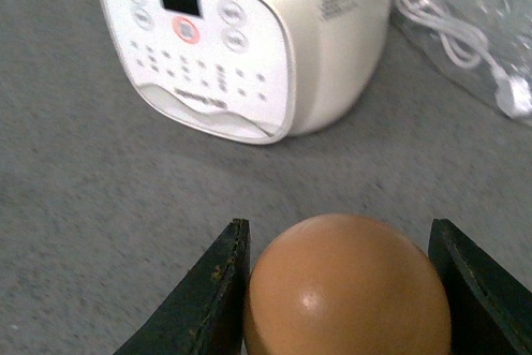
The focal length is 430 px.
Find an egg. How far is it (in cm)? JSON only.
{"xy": [349, 310], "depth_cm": 7.2}
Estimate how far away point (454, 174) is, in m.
0.335
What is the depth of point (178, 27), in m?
0.279
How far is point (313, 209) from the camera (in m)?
0.314
